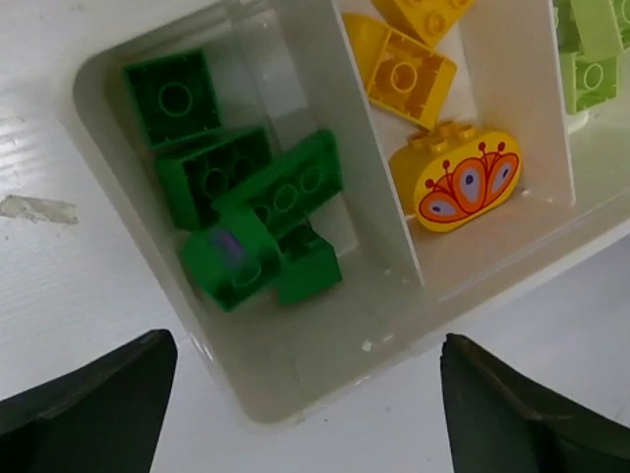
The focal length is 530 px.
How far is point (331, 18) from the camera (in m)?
0.181
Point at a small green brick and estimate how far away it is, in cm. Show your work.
Location: (172, 90)
Opposite edges: (161, 58), (188, 138)
Size in the image = sqrt((188 - 161)^2 + (138 - 58)^2) = 84 px
Real size ≈ 3.1 cm
Distance from the camera = focal length * real size / size in the image = 530 * 3.1 / 84 = 19.6 cm
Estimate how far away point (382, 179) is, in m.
0.210
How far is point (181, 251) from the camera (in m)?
0.212
